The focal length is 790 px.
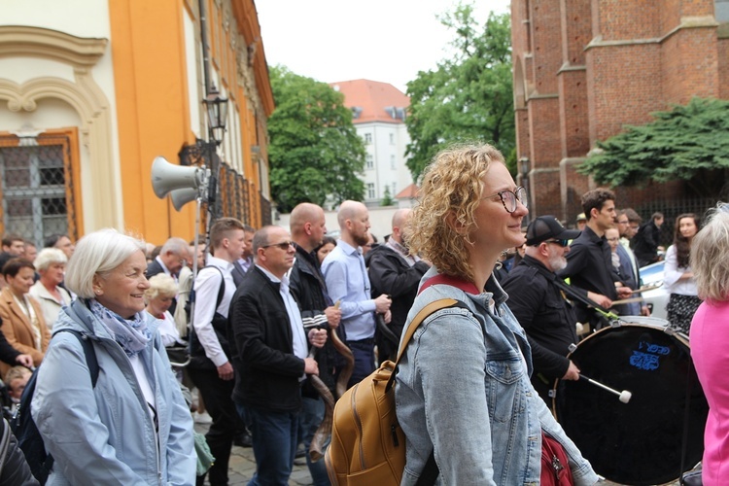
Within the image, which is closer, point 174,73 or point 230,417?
point 230,417

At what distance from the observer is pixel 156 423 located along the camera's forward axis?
11.3ft

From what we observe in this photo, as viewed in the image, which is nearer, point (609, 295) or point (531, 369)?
point (531, 369)

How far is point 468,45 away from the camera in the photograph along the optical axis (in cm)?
5216

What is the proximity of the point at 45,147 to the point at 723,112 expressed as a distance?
1861 centimetres

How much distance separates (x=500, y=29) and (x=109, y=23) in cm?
4138

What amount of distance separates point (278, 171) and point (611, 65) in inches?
1604

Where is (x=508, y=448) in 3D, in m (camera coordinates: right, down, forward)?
(0.42, 0.59, 2.27)

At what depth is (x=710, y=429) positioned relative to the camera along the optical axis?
3402 millimetres

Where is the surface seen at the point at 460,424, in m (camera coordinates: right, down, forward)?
(0.26, 0.48, 2.10)

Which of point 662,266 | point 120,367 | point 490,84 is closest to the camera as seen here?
point 120,367

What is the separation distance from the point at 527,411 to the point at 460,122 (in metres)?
48.3

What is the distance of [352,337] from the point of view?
6770 millimetres

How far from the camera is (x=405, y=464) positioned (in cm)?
228

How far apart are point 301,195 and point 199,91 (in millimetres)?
48225

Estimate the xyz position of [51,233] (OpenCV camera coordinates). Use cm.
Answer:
(-539, -16, 1353)

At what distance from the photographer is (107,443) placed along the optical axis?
3.22 meters

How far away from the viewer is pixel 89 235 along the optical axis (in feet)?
11.6

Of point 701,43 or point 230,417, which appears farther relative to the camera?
point 701,43

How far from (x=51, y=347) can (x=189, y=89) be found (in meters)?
11.4

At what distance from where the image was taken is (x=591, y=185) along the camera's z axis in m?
27.0

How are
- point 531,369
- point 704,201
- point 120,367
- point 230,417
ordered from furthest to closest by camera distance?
point 704,201 → point 230,417 → point 120,367 → point 531,369

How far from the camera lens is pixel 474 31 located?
51969mm
